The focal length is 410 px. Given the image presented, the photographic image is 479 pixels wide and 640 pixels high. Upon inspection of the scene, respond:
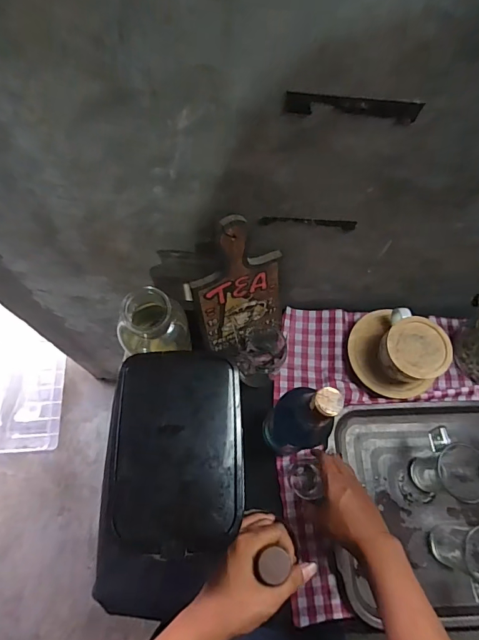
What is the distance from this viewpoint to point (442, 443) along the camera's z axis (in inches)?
24.04

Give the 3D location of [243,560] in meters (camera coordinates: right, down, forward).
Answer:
(0.005, 0.244, 0.424)

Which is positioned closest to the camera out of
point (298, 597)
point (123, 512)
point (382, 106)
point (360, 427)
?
point (382, 106)

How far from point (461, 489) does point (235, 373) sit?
447 millimetres

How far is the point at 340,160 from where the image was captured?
42.1 cm

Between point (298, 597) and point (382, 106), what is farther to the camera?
point (298, 597)

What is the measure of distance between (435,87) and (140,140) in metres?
0.28

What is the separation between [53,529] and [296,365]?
108.6cm

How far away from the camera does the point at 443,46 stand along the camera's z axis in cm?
29.8

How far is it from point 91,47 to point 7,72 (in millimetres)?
84

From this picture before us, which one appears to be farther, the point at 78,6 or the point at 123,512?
the point at 123,512

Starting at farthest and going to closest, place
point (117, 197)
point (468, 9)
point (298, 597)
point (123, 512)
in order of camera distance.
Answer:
point (298, 597)
point (117, 197)
point (123, 512)
point (468, 9)

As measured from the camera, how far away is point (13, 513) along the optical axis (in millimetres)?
1300

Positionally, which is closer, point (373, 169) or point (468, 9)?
point (468, 9)

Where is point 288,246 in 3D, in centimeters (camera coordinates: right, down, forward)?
(7.1, -10.7, 58.2)

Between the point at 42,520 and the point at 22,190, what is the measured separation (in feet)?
3.98

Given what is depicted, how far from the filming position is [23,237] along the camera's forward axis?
578 mm

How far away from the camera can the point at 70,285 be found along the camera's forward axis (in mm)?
739

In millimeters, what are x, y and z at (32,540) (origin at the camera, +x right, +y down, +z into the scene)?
(-643, 685, 1297)

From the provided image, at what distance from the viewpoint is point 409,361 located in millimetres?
621

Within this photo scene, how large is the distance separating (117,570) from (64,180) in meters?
0.54

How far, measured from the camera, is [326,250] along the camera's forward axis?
1.960 ft

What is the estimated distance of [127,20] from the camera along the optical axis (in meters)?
0.29
